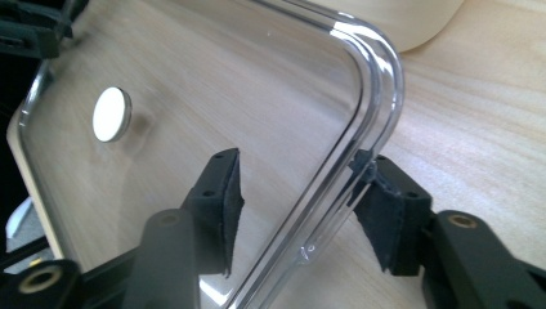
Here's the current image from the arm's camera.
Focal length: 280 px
I'm trying to tell which is farther from the camera, the surface at (228, 74) or the surface at (383, 21). Answer: surface at (228, 74)
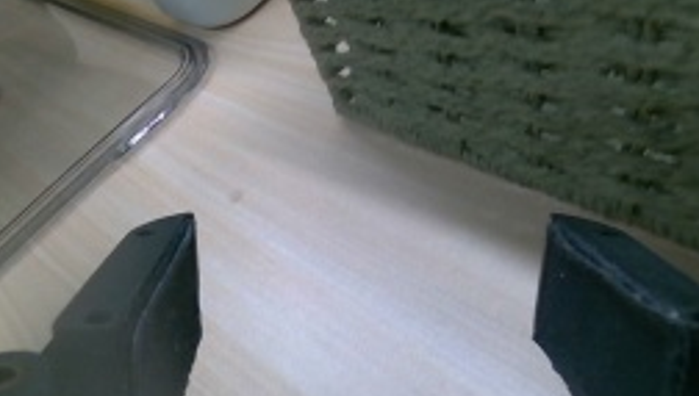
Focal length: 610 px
I'm trying to tell which is farther from the camera, the surface at (453, 198) or the surface at (98, 167). Answer: surface at (98, 167)
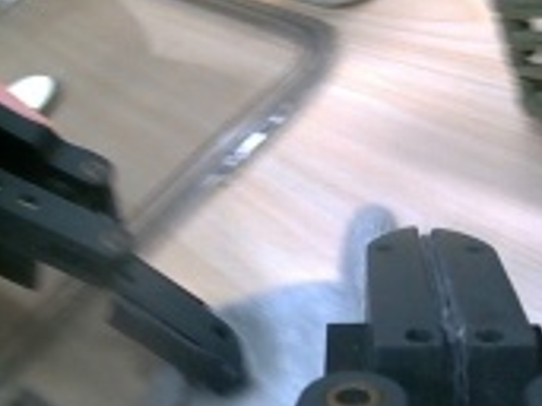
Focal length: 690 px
I'm trying to tell which is farther from the camera, the surface at (74, 385) or the surface at (245, 363). Answer: surface at (74, 385)
